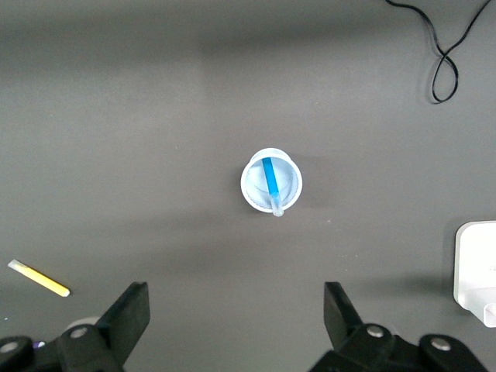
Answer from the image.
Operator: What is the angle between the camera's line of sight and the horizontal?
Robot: 78°
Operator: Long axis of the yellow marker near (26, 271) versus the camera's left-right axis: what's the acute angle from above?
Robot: 30°
